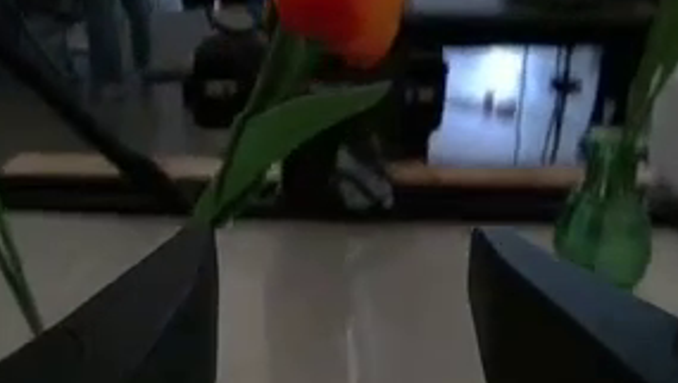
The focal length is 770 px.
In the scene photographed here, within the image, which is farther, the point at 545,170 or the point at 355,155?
the point at 545,170

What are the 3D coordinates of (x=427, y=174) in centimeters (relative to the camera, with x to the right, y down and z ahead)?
(9.5, -2.0, 86.7)

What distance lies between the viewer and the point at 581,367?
0.079 m

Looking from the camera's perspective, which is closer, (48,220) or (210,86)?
(210,86)

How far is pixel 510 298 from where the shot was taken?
0.309 ft

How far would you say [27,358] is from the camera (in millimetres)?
67

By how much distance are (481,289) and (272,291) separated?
539mm

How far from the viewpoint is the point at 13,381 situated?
6.3 centimetres

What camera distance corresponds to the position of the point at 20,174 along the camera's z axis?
0.811 m

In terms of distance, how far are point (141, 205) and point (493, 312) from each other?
69.3 cm

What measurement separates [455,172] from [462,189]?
0.055 meters

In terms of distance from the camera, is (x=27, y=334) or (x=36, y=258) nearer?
(x=27, y=334)

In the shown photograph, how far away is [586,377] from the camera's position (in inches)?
3.07

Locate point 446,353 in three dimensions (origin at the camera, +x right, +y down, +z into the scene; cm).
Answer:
(7.4, 11.3, 56.3)

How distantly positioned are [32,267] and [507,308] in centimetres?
61.8

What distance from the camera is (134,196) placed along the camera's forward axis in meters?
0.764

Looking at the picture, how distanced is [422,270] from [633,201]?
0.179 meters

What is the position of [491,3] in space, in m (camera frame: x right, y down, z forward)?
(0.231, -0.289, 1.186)

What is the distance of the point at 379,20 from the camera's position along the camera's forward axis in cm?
20.9

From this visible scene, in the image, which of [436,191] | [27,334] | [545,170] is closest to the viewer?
[27,334]

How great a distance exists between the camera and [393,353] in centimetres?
55.9

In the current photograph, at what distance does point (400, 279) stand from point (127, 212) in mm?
282

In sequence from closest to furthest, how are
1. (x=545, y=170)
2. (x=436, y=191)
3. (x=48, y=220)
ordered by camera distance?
1. (x=48, y=220)
2. (x=436, y=191)
3. (x=545, y=170)
